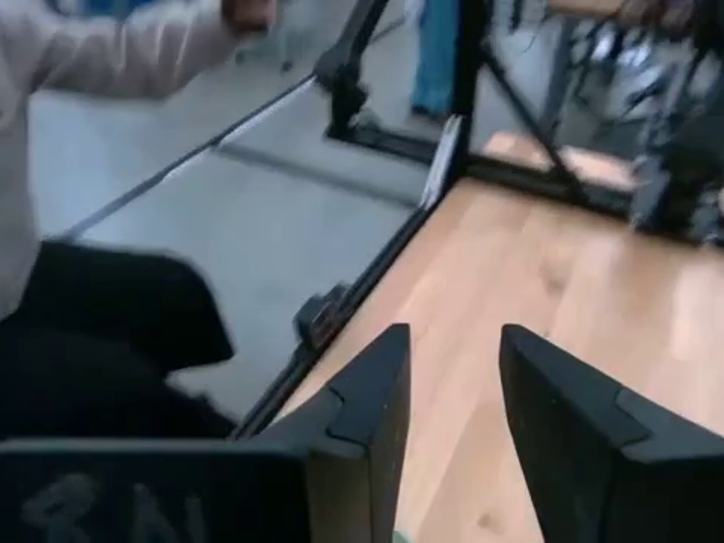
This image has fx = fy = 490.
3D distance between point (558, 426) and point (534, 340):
1.0 inches.
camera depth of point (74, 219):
84.8 inches.
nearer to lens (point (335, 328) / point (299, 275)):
Point (335, 328).
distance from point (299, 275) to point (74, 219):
41.3 inches.
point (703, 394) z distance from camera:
21.1 inches.
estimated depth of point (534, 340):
3.8 inches.
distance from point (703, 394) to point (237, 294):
59.5 inches.
